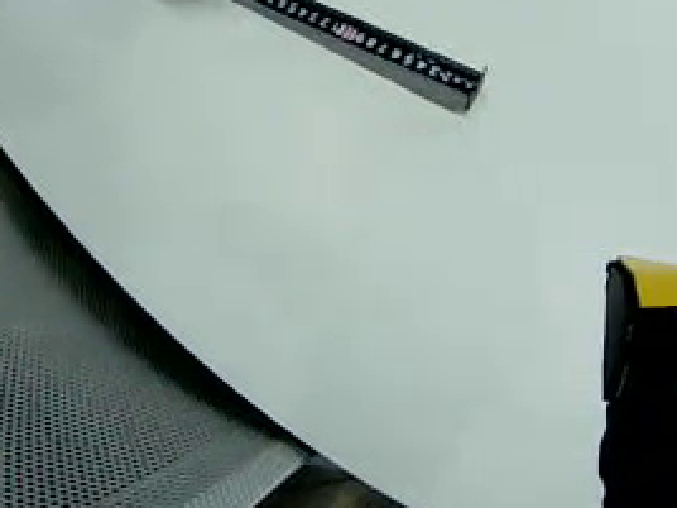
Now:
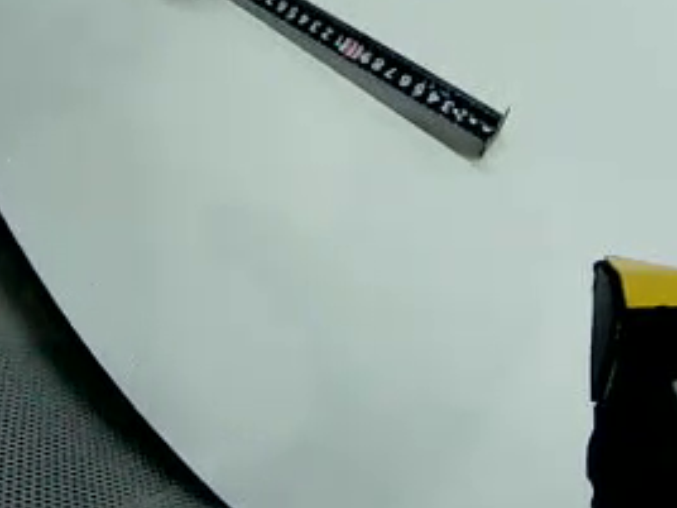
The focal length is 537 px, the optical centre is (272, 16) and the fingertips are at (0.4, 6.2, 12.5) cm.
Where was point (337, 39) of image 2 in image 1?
[333, 25]
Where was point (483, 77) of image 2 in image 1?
[462, 46]
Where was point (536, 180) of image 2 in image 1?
[521, 137]
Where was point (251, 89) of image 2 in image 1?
[263, 76]
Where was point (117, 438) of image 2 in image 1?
[175, 399]
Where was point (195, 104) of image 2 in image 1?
[215, 94]
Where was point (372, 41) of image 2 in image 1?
[364, 24]
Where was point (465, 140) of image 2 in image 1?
[452, 97]
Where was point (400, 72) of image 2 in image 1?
[391, 47]
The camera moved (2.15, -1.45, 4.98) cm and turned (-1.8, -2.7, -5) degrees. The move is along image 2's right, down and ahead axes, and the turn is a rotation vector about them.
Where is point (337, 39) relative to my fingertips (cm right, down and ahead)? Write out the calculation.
Match in image 1: (333, 25)
Lens distortion: small
Corrected for the turn = (333, 25) rotated by (1.8, 2.7, 5) degrees = (358, 15)
Shift in y = 15 - 39 = -24 px
Pixels from centre = 15 - 16 = -1 px
Depth = (focal length * move down - pixels from centre * move ahead) / shift = (537 * (-1.45) - (-1) * 4.98) / (-24) = (-778.65 - (-4.98)) / (-24) = -773.67 / (-24) = 32.2 cm
Right of the camera = (x - centre x) * depth / focal length = (337 - 272) * 32.2 / 537 = 3.9 cm
Down from the camera = (y - centre y) * depth / focal length = (39 - 16) * 32.2 / 537 = 1.4 cm
Offset = (right, down, depth) - fingertips = (3.9, 1.4, 32.2) - (0.4, 6.2, 12.5) = (3.5, -4.8, 19.7) cm
Between the fingers? no
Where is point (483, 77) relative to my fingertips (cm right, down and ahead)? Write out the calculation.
Match in image 1: (462, 46)
Lens distortion: small
Corrected for the turn = (462, 46) rotated by (1.8, 2.7, 5) degrees = (488, 47)
Shift in y = 47 - 77 = -30 px
Pixels from centre = 47 - 16 = 31 px
Depth = (focal length * move down - pixels from centre * move ahead) / shift = (537 * (-1.45) - 31 * 4.98) / (-30) = (-778.65 - 154.38) / (-30) = -933.03 / (-30) = 31.1 cm
Right of the camera ~ 13.0 cm
Down from the camera ~ 3.7 cm
Offset = (right, down, depth) - fingertips = (13.0, 3.7, 31.1) - (0.4, 6.2, 12.5) = (12.6, -2.5, 18.6) cm
Between the fingers? no
